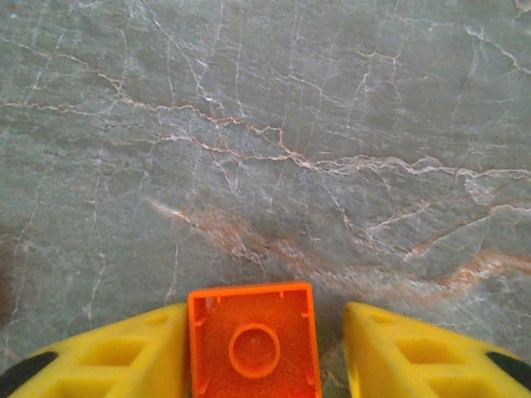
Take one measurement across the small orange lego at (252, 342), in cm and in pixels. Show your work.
Actual size ~ 3.2 cm
Endpoints: (191, 345), (315, 339)
Apparent size = sqrt((315 - 191)**2 + (345 - 339)**2) = 124 px
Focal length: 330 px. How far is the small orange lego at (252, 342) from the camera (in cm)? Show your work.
Distance from the camera = focal length * actual size / apparent size = 330 * 3.2 / 124 = 8.5 cm
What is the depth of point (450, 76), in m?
0.108
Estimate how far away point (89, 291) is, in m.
0.096
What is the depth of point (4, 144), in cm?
10.3
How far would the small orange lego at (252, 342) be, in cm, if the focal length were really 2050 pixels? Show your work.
Distance from the camera = focal length * actual size / apparent size = 2050 * 3.2 / 124 = 52.9 cm
